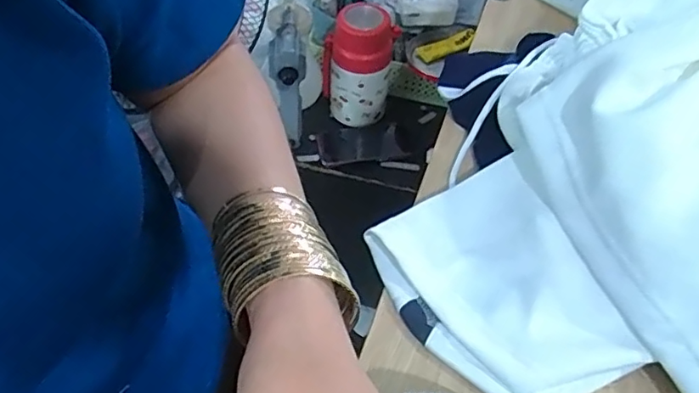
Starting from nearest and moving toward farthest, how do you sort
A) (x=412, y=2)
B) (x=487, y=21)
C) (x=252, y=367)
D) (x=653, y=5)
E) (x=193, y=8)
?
(x=252, y=367)
(x=193, y=8)
(x=653, y=5)
(x=487, y=21)
(x=412, y=2)

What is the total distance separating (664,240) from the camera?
0.341 meters

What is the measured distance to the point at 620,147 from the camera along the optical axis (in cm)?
35.2

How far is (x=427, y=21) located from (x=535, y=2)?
383mm

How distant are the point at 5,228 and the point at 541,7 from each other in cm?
59.6

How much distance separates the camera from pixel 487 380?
0.363m

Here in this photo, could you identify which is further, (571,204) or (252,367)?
(571,204)

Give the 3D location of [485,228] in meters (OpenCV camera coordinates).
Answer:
(0.099, 0.024, 0.414)

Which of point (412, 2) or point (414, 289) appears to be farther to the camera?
point (412, 2)

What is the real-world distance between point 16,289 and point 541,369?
0.304 meters

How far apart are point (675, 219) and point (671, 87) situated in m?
0.089

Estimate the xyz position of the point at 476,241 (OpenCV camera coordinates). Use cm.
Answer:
(9.3, 3.3, 41.3)

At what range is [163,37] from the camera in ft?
0.885

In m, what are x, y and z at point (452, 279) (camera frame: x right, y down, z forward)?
(0.073, 0.060, 0.405)

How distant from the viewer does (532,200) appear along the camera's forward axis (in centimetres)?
40.2

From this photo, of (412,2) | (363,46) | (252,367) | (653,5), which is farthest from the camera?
(412,2)

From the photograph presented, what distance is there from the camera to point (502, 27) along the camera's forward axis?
62.6cm

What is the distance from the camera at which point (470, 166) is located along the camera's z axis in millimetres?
486

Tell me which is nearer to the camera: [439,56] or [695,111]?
[695,111]

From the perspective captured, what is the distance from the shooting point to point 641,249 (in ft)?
1.146

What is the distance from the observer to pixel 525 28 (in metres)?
0.610

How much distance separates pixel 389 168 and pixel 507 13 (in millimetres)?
374

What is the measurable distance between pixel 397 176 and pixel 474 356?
1.916 ft
